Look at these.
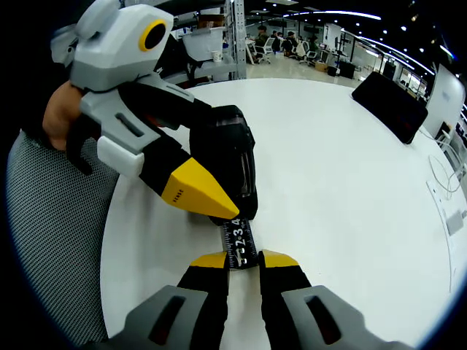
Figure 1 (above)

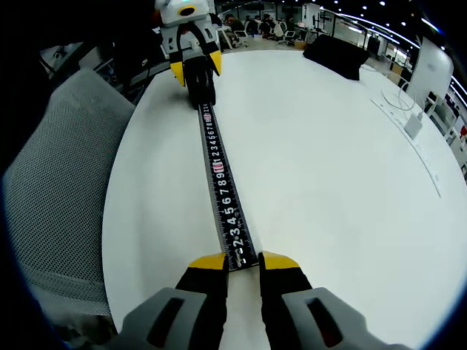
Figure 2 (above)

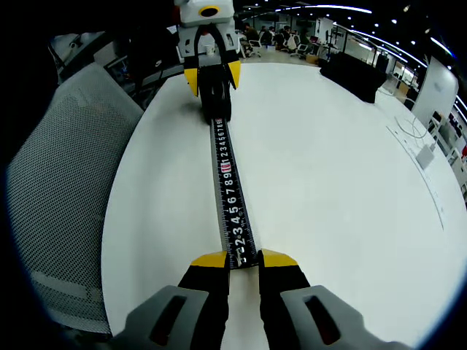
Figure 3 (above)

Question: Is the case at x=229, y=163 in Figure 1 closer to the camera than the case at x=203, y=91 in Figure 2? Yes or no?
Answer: Yes

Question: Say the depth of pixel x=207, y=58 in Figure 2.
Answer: Approx. 0.217 m

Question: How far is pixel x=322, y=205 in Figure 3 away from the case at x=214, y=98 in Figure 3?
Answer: Approx. 0.194 m

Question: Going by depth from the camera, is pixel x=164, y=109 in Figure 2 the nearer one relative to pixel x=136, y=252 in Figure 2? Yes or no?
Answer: No

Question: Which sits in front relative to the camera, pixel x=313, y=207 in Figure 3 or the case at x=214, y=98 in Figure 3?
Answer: Pixel x=313, y=207 in Figure 3

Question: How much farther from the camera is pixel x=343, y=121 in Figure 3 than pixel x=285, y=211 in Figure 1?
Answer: 0.090 m

